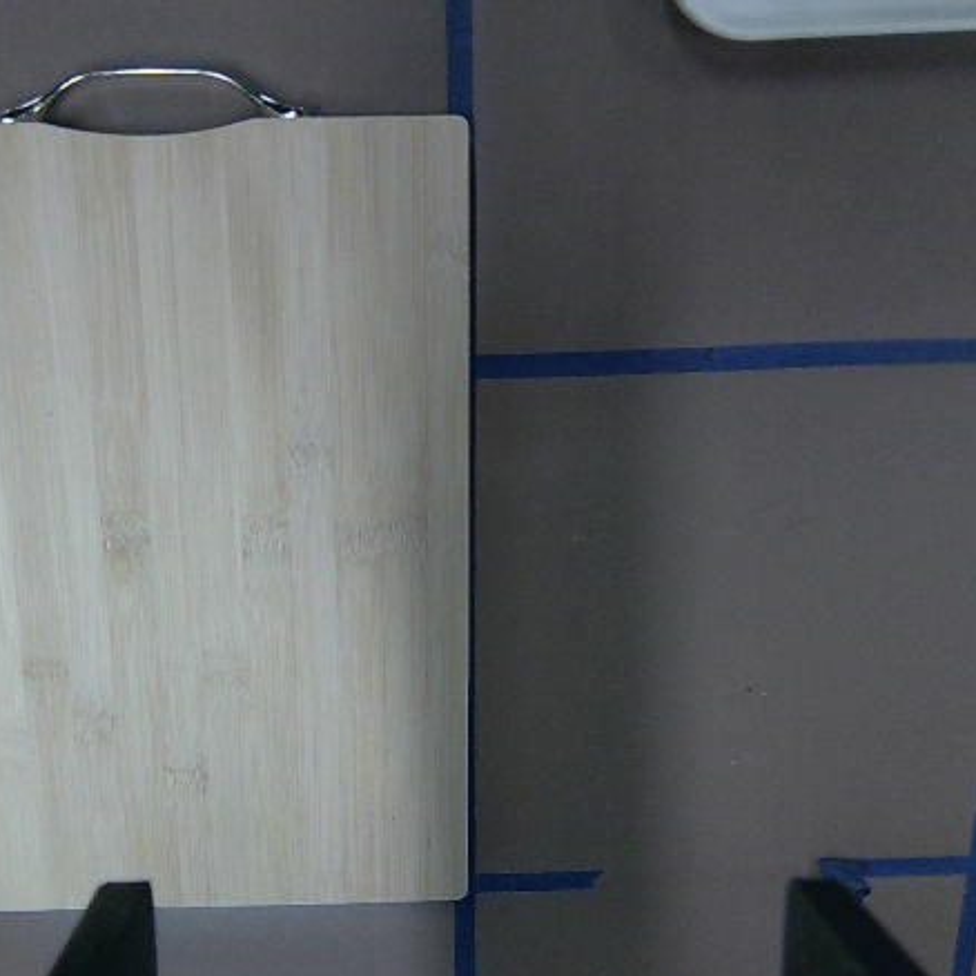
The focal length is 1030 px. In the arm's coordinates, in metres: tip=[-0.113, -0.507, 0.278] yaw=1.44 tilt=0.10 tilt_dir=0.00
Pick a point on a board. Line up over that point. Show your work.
Board: pixel (166, 491)
Where the gripper would land: (405, 539)
Offset right in the picture ≈ -0.097 m
Offset up in the picture ≈ 0.024 m
Picture right, in the arm's axes = (cos(yaw), sin(yaw)) = (cos(1.44), sin(1.44)) = (0.130, 0.991)
Picture up, in the arm's axes = (-sin(yaw), cos(yaw)) = (-0.991, 0.130)
Move = offset right × picture right + offset up × picture up = -0.097 × (0.130, 0.991) + 0.024 × (-0.991, 0.130) = (-0.036, -0.093) m
Target = tip + move = (-0.113, -0.507) + (-0.036, -0.093) = (-0.149, -0.600) m
Length of the move = √((-0.036)² + (-0.093)²) = 0.100 m
Lined up already (within 0.02 m)? 0.100 ≥ 0.02, so no
